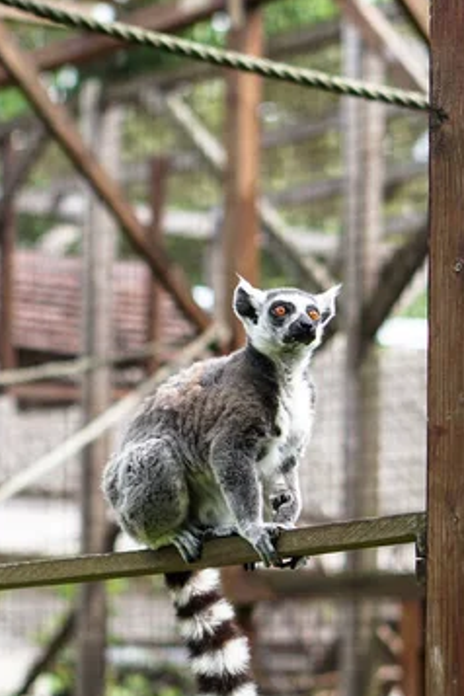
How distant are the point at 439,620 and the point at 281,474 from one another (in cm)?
233

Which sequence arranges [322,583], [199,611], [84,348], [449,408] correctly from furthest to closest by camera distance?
[84,348]
[322,583]
[199,611]
[449,408]

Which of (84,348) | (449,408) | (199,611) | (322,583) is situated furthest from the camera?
(84,348)

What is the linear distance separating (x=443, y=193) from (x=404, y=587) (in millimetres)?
6840

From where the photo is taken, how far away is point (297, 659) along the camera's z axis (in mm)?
15204

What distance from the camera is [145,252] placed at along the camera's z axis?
43.5ft

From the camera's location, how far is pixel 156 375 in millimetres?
13478

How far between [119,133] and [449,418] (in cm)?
1066

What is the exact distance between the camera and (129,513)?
6938 mm

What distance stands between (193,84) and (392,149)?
67.4 inches

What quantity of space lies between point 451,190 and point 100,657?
9511 millimetres

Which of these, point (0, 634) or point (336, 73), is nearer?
point (336, 73)

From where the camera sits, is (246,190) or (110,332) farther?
(110,332)

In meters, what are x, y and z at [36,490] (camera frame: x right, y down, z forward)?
(-0.98, 0.71, 16.33)

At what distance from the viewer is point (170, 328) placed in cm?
1588

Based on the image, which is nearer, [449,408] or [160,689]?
[449,408]

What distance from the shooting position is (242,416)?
6765mm

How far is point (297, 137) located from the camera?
566 inches

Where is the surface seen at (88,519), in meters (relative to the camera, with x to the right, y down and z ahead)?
(-0.63, 0.76, 14.41)

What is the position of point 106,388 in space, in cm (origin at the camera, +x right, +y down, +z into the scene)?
(-57, 18, 1475)

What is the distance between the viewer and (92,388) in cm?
1477

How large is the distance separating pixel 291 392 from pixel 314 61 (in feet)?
24.6

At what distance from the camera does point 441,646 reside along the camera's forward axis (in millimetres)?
4635
